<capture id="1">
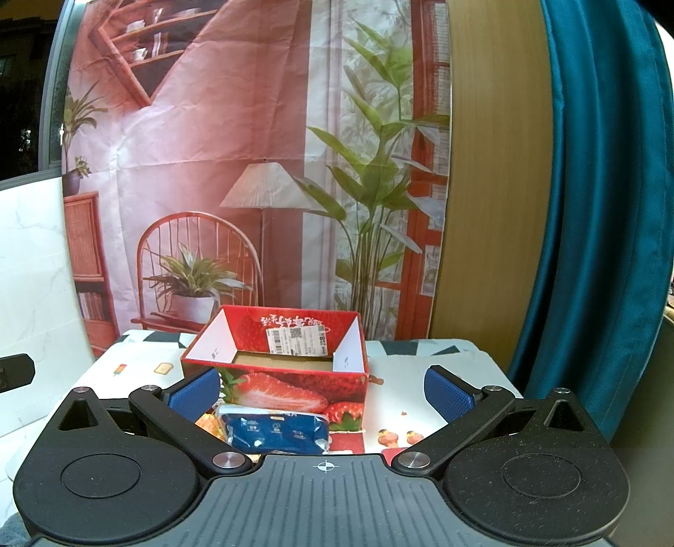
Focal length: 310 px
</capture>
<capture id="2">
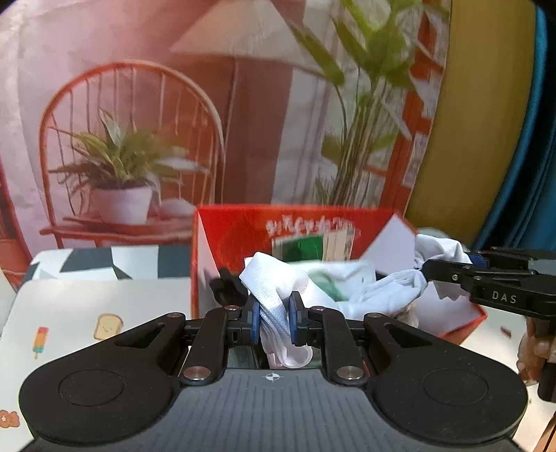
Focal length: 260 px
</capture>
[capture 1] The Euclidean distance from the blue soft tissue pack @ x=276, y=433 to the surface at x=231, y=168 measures 67.3 centimeters.
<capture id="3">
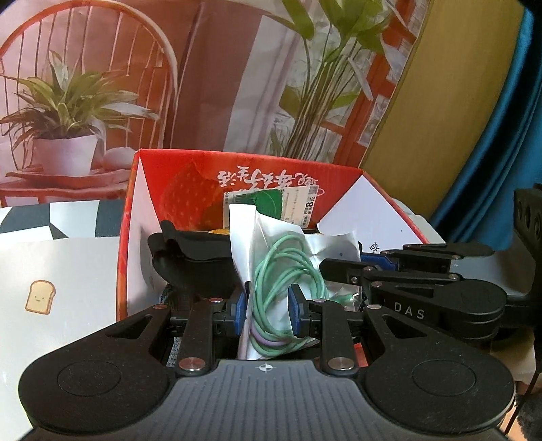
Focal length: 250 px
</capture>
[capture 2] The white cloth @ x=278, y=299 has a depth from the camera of 14.9 centimeters.
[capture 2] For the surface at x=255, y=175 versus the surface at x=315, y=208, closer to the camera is the surface at x=315, y=208.
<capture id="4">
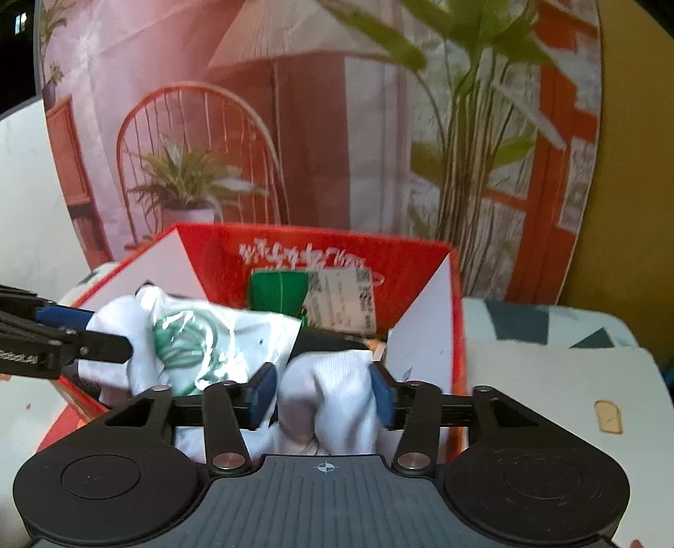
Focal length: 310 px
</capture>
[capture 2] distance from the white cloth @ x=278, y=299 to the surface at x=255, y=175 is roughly 42.7 centimeters
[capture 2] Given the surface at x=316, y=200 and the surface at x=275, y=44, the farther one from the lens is the surface at x=316, y=200.
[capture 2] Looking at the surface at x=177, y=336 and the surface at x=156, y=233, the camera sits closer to the surface at x=177, y=336.
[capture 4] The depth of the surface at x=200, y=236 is 33.8 centimeters.
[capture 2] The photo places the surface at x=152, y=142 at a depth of 42.9 centimeters.
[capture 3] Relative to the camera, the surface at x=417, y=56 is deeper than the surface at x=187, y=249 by 26.5 centimeters.
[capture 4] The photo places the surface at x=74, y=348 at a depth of 13.6 centimeters.
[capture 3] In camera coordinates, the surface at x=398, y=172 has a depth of 67.5 centimeters.
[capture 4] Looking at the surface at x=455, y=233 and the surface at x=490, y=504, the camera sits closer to the surface at x=490, y=504.
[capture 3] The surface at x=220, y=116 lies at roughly 45.2 centimeters from the camera.
